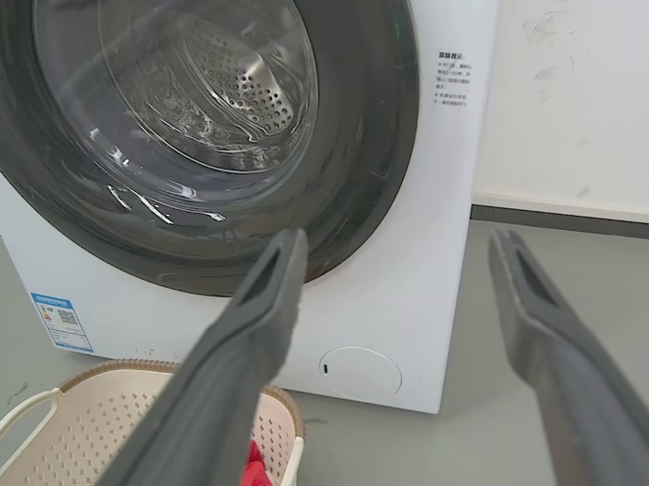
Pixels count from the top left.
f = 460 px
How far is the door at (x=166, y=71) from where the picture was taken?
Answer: 0.524 metres
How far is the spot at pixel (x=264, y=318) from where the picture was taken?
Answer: 0.089 metres
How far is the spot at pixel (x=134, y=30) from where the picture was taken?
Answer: 0.500 metres
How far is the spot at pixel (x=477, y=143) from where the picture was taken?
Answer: 0.414 metres
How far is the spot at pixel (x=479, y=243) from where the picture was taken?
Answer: 1.024 metres
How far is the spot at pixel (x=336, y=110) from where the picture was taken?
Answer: 0.418 metres
